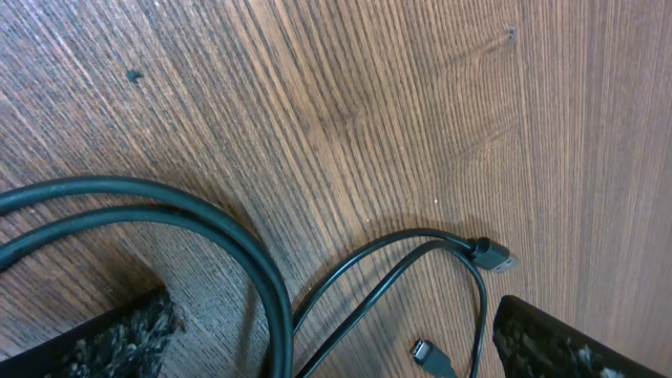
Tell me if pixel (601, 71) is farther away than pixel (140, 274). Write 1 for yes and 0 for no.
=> 1
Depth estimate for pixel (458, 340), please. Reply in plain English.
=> The camera is separated from pixel (458, 340) by 18.3 centimetres.
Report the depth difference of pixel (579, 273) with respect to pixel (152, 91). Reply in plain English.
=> The additional distance from the camera to pixel (579, 273), beyond pixel (152, 91), is 15.2 centimetres.
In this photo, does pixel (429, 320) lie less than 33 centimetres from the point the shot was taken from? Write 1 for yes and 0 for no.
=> 1
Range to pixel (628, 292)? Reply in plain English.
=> From where the picture was taken, pixel (628, 292) is about 29.7 centimetres away.
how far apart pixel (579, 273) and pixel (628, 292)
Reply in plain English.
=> The actual distance between pixel (579, 273) and pixel (628, 292) is close to 11.4 centimetres.
